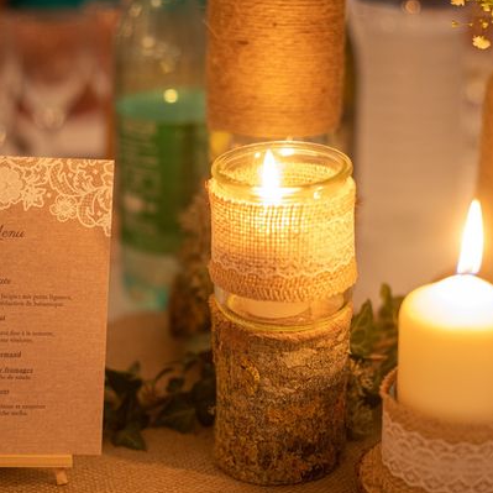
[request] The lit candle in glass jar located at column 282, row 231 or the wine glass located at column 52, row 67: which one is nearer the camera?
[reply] lit candle in glass jar
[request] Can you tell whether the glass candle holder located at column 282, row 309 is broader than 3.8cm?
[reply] Yes
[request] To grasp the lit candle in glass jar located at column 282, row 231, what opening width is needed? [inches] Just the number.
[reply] 2.8
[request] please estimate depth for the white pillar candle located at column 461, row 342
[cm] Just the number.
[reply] 82.3
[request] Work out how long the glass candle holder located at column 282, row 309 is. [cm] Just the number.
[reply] 17.5
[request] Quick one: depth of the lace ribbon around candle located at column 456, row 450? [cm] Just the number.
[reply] 83.4
